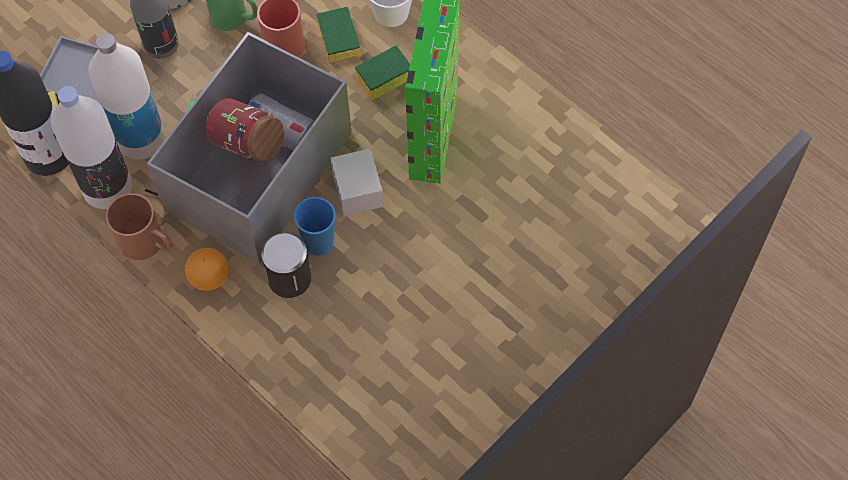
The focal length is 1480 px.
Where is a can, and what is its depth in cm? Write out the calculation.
Pixel: (286, 265)
Edges: (265, 269), (308, 261)
Span in the image = √((308 − 265)² + (269 − 261)²) = 44 px
Real span ≈ 7.2 cm
Depth = focal length × real span / span in the image = 1480 × 7.2 / 44 = 242.2 cm
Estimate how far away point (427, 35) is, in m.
2.372
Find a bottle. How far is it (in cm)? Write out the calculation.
Pixel: (90, 148)
Edges: (65, 157), (113, 135)
Span in the image = √((113 − 65)² + (157 − 135)²) = 53 px
Real span ≈ 8.6 cm
Depth = focal length × real span / span in the image = 1480 × 8.6 / 53 = 240.2 cm
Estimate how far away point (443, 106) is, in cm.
241.7
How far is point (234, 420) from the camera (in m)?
3.279
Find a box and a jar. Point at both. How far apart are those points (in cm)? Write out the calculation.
Box: pixel (357, 182), depth ≈ 253.3 cm
Jar: pixel (244, 130), depth ≈ 243.1 cm
Offset in the image plane ≈ 19.9 cm
Depth offset = 253.3 − 243.1 = 10.2 cm
Distance = √(offset in the image plane² + depth offset²) = √(19.9² + 10.2²) = 22.4 cm
